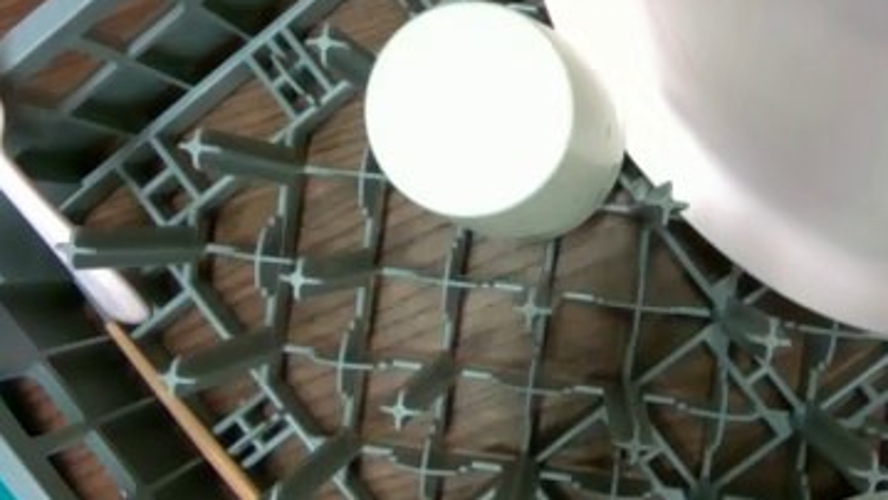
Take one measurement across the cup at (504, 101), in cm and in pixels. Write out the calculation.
Actual size: about 5.5 cm
Endpoints: (447, 216), (542, 26)
Size in pixels = sqrt((542 - 447)^2 + (216 - 26)^2) = 212 px
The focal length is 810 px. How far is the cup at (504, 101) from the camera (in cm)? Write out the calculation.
Depth = focal length * actual size / size in pixels = 810 * 5.5 / 212 = 21.0 cm
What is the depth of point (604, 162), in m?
0.253
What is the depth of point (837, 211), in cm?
24.0
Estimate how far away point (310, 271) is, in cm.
32.4
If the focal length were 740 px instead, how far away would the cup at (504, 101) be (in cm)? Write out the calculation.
Depth = focal length * actual size / size in pixels = 740 * 5.5 / 212 = 19.2 cm
